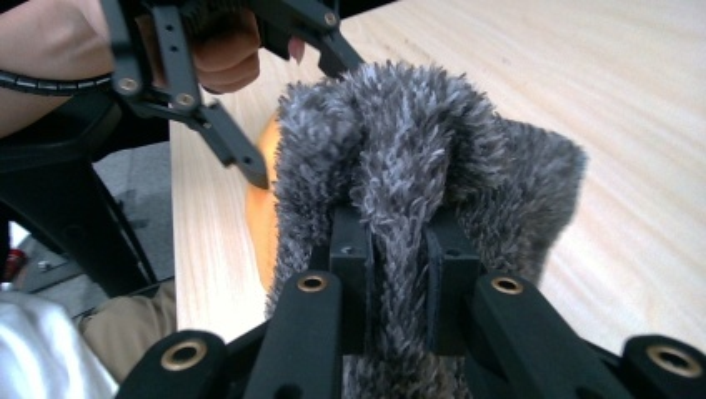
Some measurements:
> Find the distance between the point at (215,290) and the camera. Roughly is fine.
24 cm.
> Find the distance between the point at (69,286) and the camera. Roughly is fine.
116 cm.
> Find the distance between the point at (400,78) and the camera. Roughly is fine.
8 cm.
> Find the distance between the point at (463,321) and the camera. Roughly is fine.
7 cm.
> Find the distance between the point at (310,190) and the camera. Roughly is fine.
9 cm.
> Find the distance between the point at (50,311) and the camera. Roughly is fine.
33 cm.
